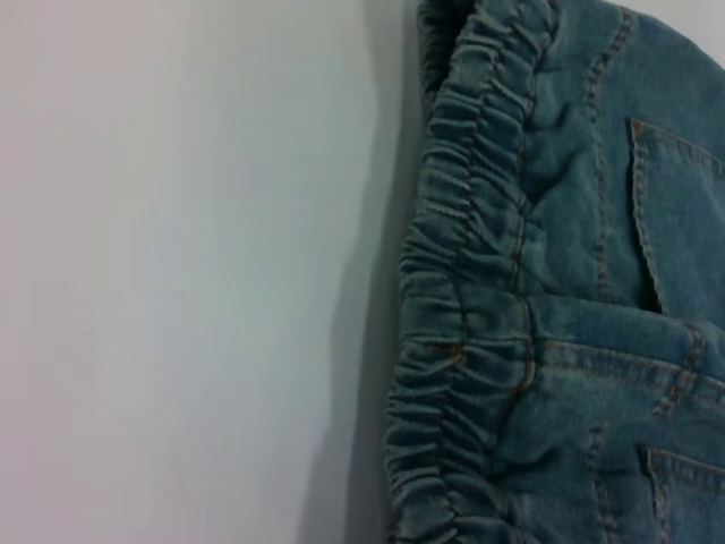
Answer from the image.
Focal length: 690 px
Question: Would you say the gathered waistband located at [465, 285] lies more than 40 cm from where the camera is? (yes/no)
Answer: No

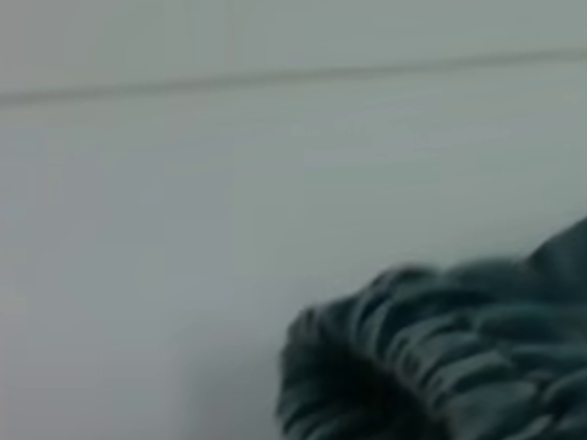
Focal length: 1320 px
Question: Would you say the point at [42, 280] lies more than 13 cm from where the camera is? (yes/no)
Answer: Yes

